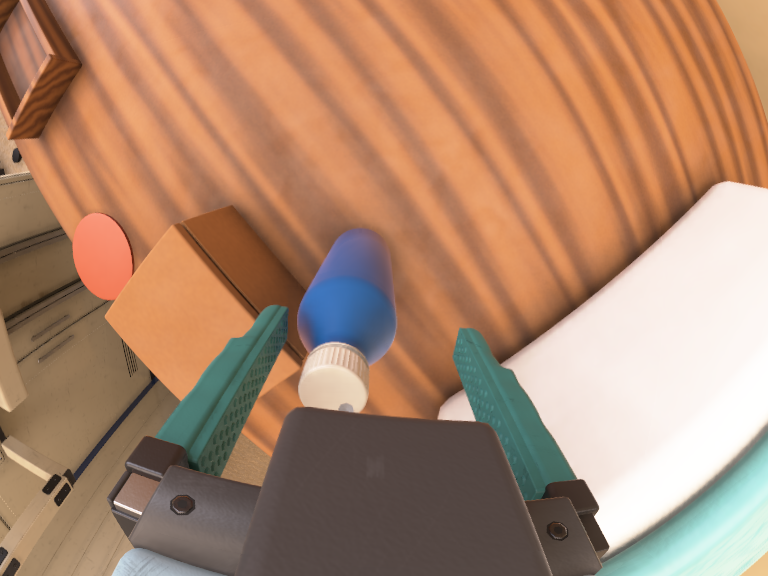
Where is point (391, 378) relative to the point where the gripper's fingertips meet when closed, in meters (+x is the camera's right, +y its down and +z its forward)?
(0.013, 0.071, 0.188)

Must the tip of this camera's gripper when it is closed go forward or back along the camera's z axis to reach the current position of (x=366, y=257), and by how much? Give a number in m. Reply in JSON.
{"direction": "forward", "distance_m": 0.045}

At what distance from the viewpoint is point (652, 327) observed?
223 mm

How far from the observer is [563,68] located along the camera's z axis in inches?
9.95

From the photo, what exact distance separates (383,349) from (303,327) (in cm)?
4.0

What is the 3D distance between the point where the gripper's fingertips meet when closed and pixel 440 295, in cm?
16.9

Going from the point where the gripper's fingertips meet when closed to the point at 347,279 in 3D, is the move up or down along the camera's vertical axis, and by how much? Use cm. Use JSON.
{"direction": "up", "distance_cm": 2.6}

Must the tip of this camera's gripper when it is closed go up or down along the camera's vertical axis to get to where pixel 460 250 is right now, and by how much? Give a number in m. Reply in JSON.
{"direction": "up", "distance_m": 0.055}

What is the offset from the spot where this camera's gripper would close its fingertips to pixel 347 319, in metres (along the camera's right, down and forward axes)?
(-0.010, -0.008, -0.014)

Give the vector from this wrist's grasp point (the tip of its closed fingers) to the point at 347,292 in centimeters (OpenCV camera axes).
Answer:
(-1.1, -2.0, -0.4)

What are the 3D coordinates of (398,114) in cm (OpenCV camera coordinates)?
(1.2, -14.4, 27.1)

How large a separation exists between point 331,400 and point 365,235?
168 mm

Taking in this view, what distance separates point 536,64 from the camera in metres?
0.25

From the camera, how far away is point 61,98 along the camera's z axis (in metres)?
0.24

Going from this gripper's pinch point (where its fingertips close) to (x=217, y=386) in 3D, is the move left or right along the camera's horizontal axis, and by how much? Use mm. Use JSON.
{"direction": "left", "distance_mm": 44}

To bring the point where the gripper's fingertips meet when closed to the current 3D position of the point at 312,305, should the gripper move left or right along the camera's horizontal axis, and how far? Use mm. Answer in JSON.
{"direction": "left", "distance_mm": 28}

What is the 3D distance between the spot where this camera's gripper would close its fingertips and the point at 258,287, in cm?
12.2

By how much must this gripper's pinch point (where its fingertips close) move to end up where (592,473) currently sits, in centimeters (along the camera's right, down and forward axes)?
(13.6, 9.5, 0.8)

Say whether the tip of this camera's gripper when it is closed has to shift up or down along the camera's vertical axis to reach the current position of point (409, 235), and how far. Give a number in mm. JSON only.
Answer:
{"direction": "up", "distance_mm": 67}

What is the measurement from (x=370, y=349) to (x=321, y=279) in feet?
0.15
